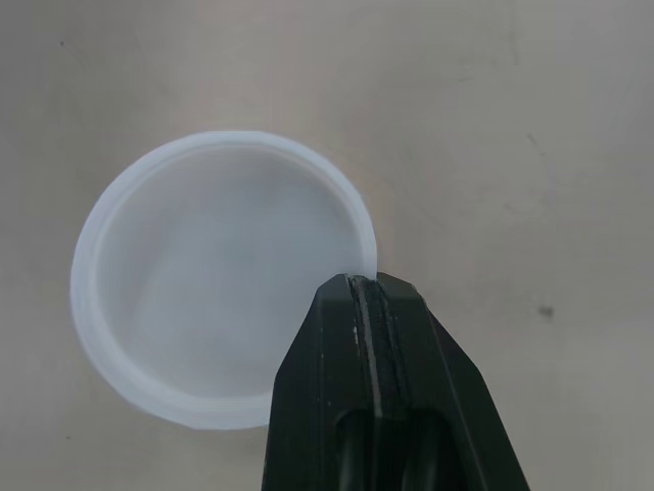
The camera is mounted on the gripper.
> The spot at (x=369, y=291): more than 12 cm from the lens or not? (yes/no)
no
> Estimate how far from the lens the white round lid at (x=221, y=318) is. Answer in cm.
Approximately 10.1 cm.
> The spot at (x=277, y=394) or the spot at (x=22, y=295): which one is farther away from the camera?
I think the spot at (x=22, y=295).
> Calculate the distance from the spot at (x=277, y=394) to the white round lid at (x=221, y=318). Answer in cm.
Estimated: 4.5 cm.
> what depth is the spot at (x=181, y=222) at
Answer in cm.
Roughly 9.6 cm from the viewpoint.
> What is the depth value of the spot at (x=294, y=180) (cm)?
The camera is 9.6 cm from the spot at (x=294, y=180).
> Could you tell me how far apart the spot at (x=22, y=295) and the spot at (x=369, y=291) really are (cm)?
About 8.1 cm apart.
